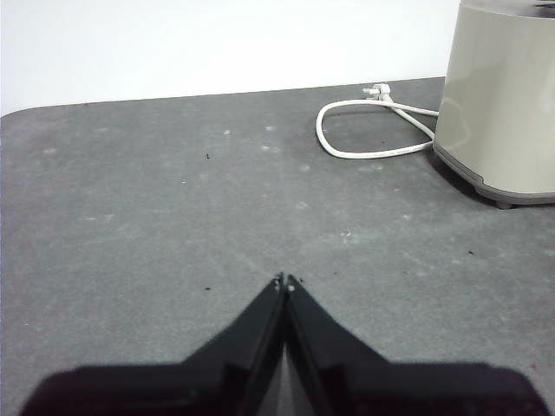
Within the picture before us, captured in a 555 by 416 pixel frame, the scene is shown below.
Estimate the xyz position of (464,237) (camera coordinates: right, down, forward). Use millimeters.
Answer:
(159, 25, 350)

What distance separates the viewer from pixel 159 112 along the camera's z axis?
66.3cm

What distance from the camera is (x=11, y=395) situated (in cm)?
23.4

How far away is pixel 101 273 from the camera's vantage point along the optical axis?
1.058 feet

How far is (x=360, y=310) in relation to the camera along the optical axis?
0.925 ft

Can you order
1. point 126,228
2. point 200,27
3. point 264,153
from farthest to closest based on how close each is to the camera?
1. point 200,27
2. point 264,153
3. point 126,228

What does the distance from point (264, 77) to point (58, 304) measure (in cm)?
56.8

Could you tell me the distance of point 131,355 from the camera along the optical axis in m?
0.256

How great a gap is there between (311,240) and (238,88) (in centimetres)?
48.4

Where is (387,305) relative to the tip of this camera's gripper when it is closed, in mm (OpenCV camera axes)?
(75, 43, 153)

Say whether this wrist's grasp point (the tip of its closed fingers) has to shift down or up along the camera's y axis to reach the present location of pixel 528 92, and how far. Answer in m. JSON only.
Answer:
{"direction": "up", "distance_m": 0.122}

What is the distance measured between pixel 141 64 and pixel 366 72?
1.375 ft

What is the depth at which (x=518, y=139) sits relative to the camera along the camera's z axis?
343 mm

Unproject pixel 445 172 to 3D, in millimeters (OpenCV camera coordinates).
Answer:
(185, -41, 452)

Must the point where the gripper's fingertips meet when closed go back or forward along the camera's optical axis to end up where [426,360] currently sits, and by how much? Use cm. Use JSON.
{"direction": "forward", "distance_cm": 11.4}

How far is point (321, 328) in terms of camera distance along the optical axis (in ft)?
0.305

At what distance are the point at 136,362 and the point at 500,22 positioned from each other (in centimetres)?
37.8

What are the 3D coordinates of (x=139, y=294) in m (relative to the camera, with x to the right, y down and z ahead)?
(-0.111, 0.066, 0.302)

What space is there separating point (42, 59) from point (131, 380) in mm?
771

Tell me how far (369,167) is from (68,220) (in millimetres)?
330

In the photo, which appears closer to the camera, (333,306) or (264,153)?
(333,306)

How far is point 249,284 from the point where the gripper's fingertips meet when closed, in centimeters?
18.0

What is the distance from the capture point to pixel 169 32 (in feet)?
2.220

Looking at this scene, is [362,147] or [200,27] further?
[200,27]

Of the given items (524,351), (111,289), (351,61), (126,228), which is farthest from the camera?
(351,61)

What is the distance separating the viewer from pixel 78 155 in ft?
1.710

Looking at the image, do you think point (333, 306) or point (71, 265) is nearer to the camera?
point (333, 306)
